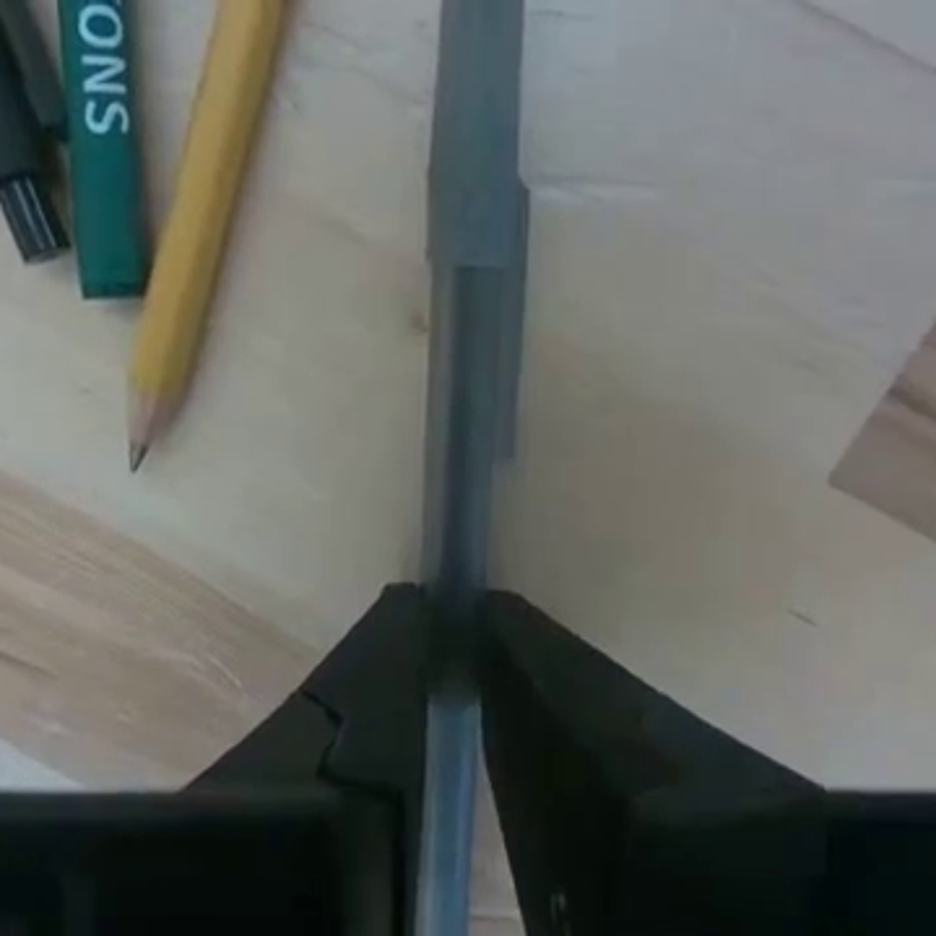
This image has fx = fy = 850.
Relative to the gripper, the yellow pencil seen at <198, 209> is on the left.
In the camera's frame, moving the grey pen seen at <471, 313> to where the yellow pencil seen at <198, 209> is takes 3.2 cm to the left, 1.2 cm up and 0.2 cm forward.
